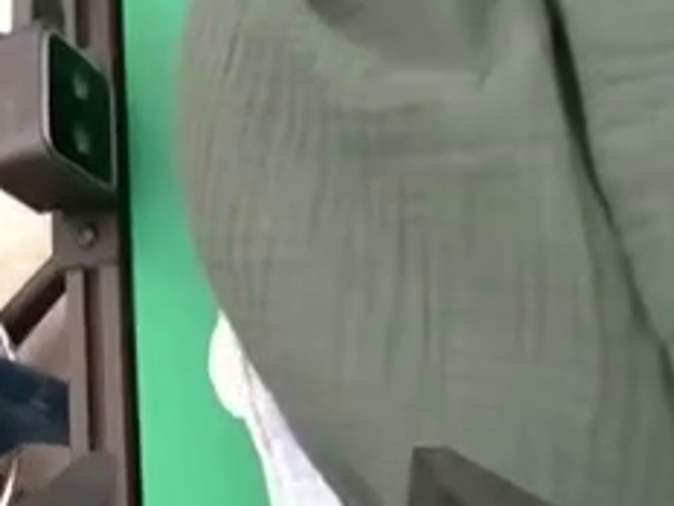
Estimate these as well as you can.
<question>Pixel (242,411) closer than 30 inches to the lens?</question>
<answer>Yes.</answer>
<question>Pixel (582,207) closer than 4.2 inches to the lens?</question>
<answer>No.</answer>
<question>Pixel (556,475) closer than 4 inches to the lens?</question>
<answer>No.</answer>
